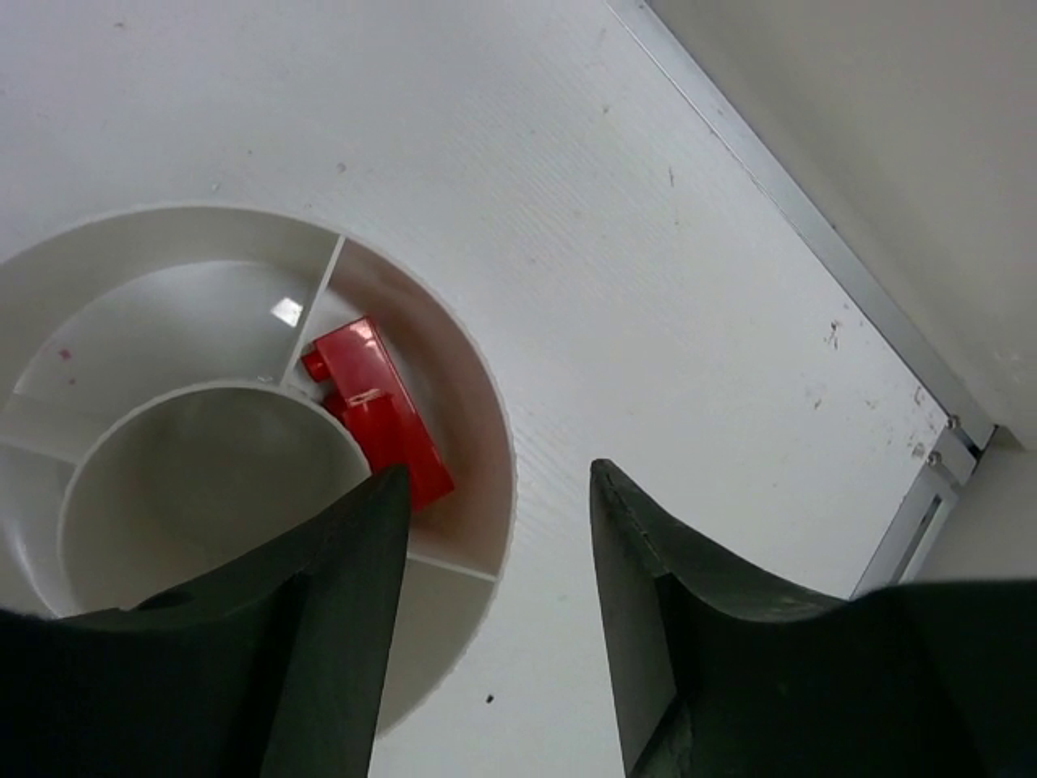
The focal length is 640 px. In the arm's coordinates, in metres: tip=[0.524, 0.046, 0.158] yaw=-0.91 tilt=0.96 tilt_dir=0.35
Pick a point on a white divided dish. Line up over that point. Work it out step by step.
White divided dish: at (153, 323)
Going straight down, the gripper lands at: (434, 459)
Offset right in the image ≈ -0.083 m
Offset up in the image ≈ 0.046 m
Image right, in the arm's axes = (cos(yaw), sin(yaw)) = (cos(-0.91), sin(-0.91)) = (0.614, -0.790)
Image up, in the arm's axes = (-sin(yaw), cos(yaw)) = (0.790, 0.614)
Move = offset right × image right + offset up × image up = -0.083 × (0.614, -0.790) + 0.046 × (0.790, 0.614) = (-0.015, 0.094) m
Target = tip + move = (0.524, 0.046) + (-0.015, 0.094) = (0.509, 0.140) m
Length of the move = √((-0.015)² + 0.094²) = 0.095 m
Lined up before moving (within 0.02 m)? 0.095 ≥ 0.02, so no
